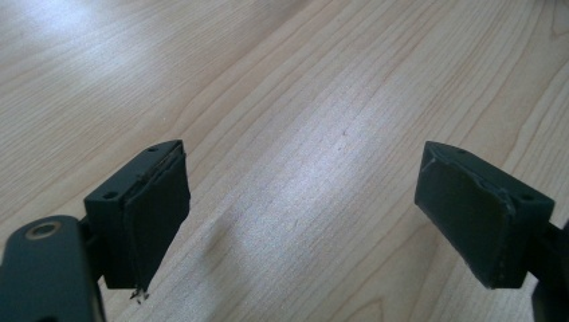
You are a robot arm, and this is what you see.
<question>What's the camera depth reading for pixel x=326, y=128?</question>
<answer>Around 0.145 m.</answer>
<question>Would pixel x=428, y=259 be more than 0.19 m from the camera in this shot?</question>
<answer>nope</answer>
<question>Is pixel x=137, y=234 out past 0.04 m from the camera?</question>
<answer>yep</answer>
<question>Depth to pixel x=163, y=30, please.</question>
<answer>Around 0.186 m.</answer>
